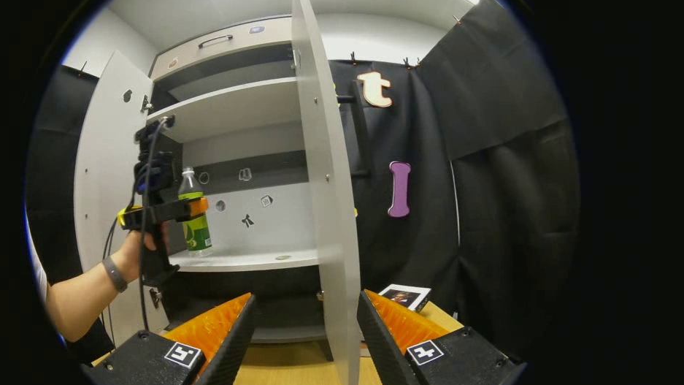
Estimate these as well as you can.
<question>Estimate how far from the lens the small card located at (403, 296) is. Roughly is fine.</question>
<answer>Approximately 52 cm</answer>
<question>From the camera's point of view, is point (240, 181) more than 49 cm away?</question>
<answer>Yes</answer>
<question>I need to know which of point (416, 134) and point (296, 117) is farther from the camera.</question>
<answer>Point (416, 134)</answer>
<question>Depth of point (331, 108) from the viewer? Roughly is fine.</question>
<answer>Approximately 21 cm</answer>
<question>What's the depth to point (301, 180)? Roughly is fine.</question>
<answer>Approximately 69 cm</answer>
